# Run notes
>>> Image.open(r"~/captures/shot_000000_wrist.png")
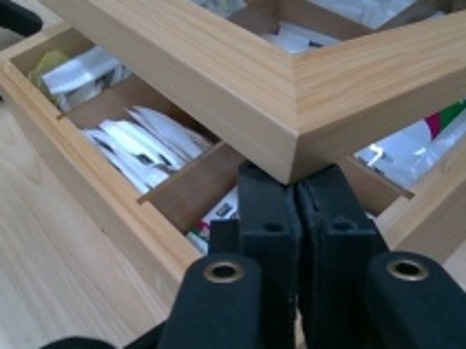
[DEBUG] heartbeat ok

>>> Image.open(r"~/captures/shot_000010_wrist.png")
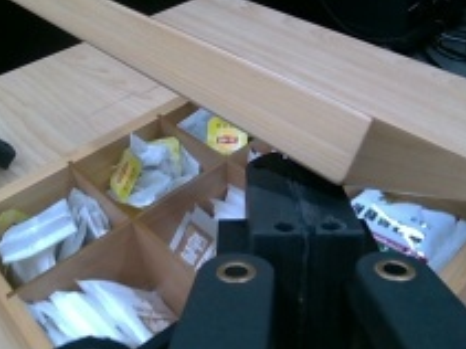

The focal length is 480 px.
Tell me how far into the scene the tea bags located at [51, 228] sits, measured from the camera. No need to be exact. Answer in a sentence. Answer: I'd estimate 259 millimeters.
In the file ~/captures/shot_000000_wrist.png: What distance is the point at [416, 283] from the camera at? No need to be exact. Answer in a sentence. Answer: It's roughly 65 millimeters from the lens.
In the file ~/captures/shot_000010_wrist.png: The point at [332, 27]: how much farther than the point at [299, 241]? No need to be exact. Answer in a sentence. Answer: The point at [332, 27] sits 1776 millimeters further back.
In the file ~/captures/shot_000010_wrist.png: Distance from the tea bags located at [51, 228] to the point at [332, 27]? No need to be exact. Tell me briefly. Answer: Estimated: 1775 millimeters.
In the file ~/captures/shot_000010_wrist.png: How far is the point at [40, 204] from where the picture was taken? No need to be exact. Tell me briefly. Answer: Estimated at 295 millimeters.
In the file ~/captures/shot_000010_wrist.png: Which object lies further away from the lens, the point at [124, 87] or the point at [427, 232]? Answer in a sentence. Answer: The point at [124, 87] is further away.
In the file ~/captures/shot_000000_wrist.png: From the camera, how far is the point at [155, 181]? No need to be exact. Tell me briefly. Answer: About 197 millimeters from the camera.
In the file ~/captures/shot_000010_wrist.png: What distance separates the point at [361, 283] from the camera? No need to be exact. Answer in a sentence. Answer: I'd estimate 69 millimeters.
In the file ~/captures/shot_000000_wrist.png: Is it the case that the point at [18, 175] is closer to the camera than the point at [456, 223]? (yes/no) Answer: No
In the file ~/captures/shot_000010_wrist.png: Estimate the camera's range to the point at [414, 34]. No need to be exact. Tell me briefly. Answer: About 1756 millimeters.
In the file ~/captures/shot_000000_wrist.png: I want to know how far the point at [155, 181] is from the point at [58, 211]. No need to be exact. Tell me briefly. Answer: roughly 112 millimeters
